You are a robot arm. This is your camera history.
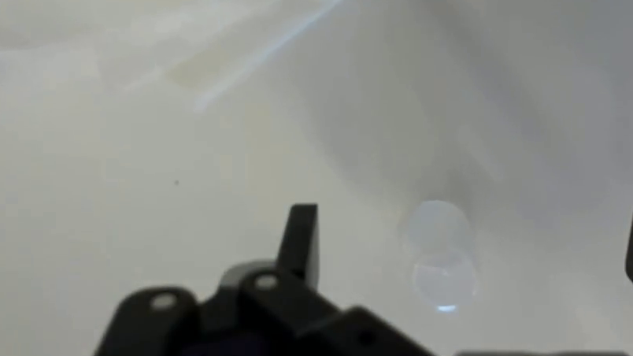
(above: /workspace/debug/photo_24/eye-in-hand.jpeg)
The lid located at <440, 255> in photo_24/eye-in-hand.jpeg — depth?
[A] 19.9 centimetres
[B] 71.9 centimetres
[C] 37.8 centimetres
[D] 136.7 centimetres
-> [A] 19.9 centimetres
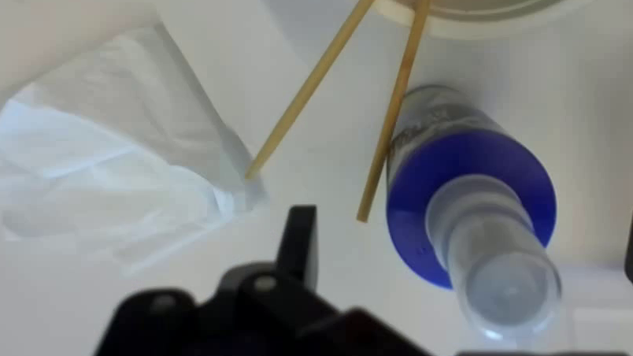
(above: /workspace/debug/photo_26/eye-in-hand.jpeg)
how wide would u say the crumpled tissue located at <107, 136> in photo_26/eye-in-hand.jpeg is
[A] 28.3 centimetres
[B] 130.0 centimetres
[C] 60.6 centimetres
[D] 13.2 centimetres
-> [D] 13.2 centimetres
